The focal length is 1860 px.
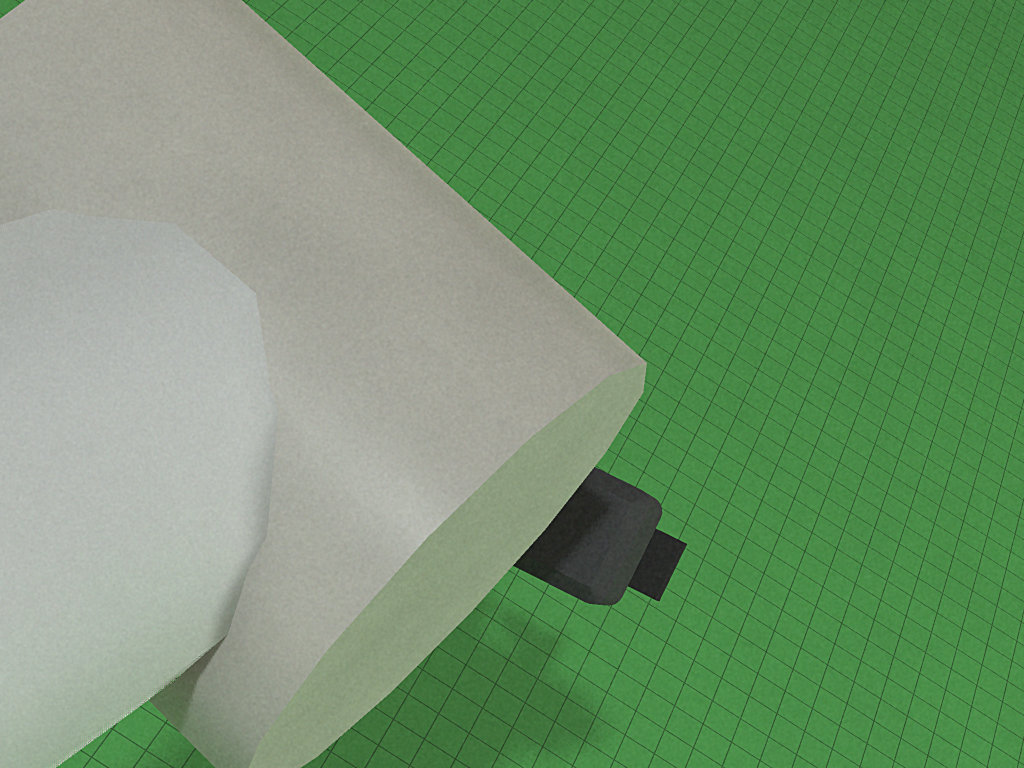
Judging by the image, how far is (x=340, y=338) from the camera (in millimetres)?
269

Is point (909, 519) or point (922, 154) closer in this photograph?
point (909, 519)

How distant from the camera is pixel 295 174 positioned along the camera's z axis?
28.2 cm

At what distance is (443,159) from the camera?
1.155m

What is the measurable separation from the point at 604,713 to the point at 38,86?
2.252 feet

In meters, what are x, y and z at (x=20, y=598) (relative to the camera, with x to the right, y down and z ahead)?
(-0.058, 0.025, 0.219)

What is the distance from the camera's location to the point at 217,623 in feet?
0.863

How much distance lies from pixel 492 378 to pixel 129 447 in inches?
2.25

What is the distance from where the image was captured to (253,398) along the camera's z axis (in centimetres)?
26.1

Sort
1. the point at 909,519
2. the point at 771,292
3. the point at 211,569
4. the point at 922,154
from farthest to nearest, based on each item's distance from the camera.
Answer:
1. the point at 922,154
2. the point at 771,292
3. the point at 909,519
4. the point at 211,569

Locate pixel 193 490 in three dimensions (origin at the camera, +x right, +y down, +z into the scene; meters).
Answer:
(-0.042, 0.014, 0.248)

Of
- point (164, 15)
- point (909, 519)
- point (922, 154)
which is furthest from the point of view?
point (922, 154)

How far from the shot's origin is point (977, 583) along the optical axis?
1104mm

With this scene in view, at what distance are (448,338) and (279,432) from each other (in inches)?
1.13

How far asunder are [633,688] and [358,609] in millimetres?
697

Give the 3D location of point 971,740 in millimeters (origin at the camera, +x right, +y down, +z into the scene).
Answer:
(251, 195, 1017)

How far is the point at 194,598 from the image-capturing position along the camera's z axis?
0.251 metres

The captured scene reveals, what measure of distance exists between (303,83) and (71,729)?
0.116m

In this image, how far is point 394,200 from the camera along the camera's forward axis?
11.32 inches

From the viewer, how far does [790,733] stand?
0.965m

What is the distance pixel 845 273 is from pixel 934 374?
9.2 centimetres

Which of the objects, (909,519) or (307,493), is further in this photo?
(909,519)

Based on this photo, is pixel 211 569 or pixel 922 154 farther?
pixel 922 154
